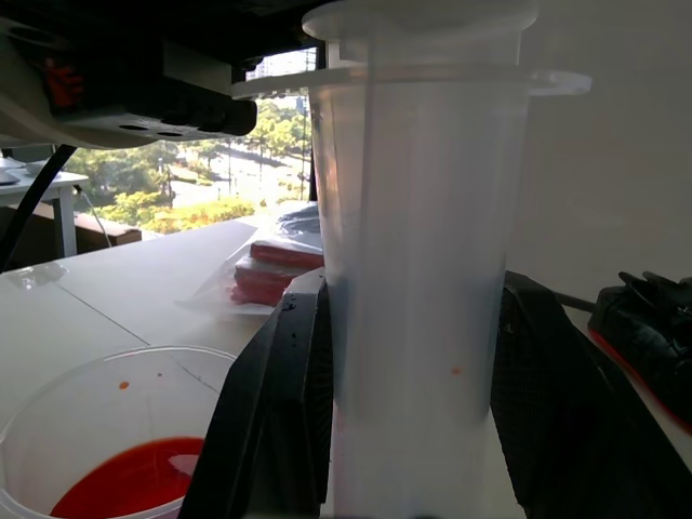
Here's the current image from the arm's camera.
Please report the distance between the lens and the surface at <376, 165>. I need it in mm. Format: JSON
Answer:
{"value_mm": 69}
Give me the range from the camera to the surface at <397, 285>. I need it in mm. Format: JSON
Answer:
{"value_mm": 74}
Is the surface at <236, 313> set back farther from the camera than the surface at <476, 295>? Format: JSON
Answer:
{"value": true}
